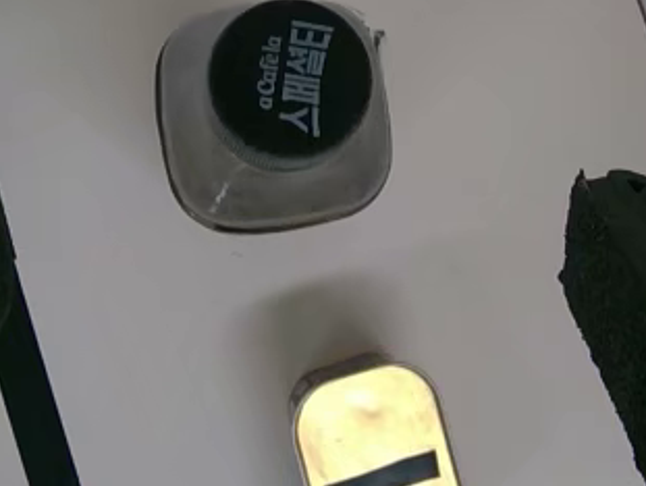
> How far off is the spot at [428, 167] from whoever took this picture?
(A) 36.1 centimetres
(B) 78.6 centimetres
A
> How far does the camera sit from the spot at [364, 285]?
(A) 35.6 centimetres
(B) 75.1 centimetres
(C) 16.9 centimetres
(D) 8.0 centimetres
A
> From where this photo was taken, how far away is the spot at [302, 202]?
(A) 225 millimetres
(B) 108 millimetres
A
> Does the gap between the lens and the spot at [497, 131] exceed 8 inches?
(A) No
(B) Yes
B
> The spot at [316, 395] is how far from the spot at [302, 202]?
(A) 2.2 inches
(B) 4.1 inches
B
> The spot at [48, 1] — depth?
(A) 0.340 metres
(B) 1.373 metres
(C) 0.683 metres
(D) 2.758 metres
A
